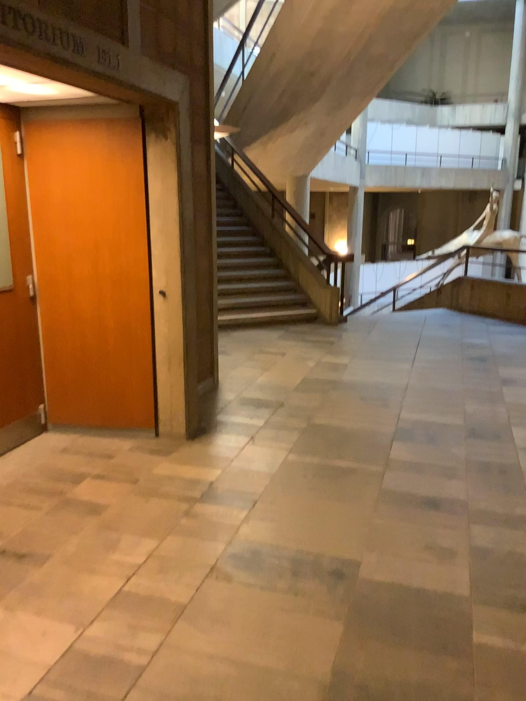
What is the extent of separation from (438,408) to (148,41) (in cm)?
331

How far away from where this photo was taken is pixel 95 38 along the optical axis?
8.62 ft

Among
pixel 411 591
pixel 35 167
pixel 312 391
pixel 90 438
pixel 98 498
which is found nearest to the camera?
pixel 411 591

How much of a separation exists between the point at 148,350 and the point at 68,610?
1794mm

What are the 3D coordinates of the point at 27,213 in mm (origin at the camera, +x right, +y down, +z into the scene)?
(-1462, -806, 3666)

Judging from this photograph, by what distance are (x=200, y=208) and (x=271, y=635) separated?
8.38 feet

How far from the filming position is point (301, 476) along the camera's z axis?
11.3 feet

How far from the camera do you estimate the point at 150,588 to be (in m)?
2.41

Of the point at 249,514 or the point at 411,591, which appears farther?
the point at 249,514

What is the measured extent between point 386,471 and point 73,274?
7.53ft

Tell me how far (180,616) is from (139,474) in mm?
1319

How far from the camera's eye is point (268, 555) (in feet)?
8.68

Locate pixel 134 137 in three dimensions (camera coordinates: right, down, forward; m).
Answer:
(-0.76, -1.23, 3.52)

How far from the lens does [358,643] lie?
210 centimetres

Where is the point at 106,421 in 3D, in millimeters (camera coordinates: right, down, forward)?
(-1042, 531, 3953)

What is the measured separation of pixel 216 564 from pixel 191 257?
1.93 meters

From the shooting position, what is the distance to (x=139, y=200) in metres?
3.60

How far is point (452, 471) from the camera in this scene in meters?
3.49

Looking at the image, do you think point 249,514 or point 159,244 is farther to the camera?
point 159,244

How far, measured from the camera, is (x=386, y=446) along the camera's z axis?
3869 millimetres

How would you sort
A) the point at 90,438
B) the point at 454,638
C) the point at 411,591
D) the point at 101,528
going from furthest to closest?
the point at 90,438
the point at 101,528
the point at 411,591
the point at 454,638

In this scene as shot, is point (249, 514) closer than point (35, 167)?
Yes

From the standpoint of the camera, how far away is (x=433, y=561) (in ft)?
8.52
